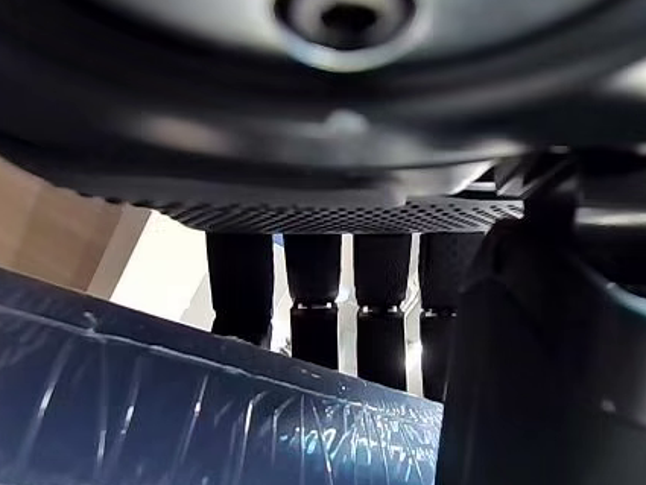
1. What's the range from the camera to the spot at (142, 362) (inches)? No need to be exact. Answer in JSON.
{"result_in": 3}
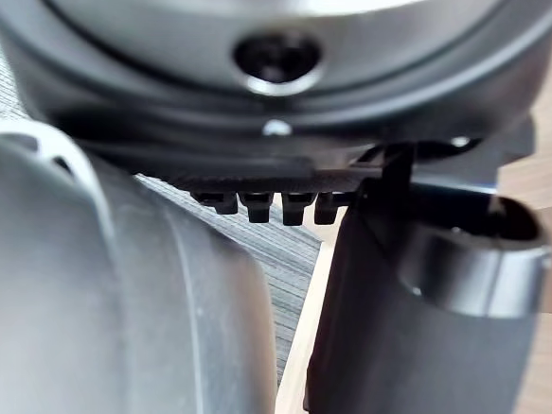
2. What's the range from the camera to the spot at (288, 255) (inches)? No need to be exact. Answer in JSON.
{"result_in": 24}
